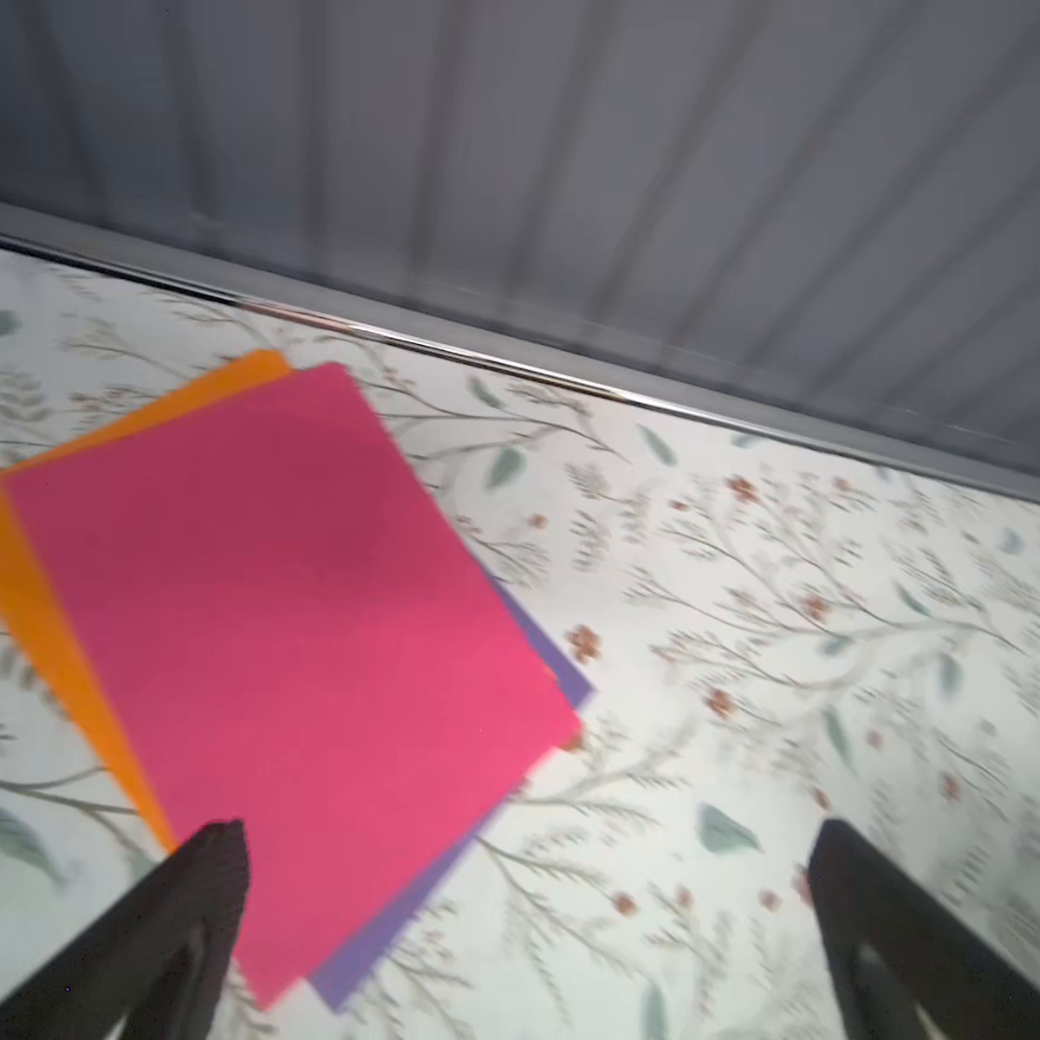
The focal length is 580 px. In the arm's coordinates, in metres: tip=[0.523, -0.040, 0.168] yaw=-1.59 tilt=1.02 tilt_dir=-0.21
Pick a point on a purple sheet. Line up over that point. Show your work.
Purple sheet: pixel (345, 969)
Where the gripper would land: (400, 863)
Gap right in the image: about -0.016 m
Gap up in the image: about -0.031 m
Image right, in the arm's axes = (cos(yaw), sin(yaw)) = (cos(-1.59), sin(-1.59)) = (-0.019, -1.000)
Image up, in the arm's axes = (-sin(yaw), cos(yaw)) = (1.000, -0.019)
Move = gap right * image right + gap up * image up = -0.016 * (-0.019, -1.000) + (-0.031) * (1.000, -0.019) = (-0.031, 0.017) m
Target = tip + move = (0.523, -0.040) + (-0.031, 0.017) = (0.492, -0.023) m
Length of the move = sqrt((-0.031)^2 + 0.017^2) = 0.035 m
Lined up already (within 0.02 m)? 0.035 >= 0.02, so no
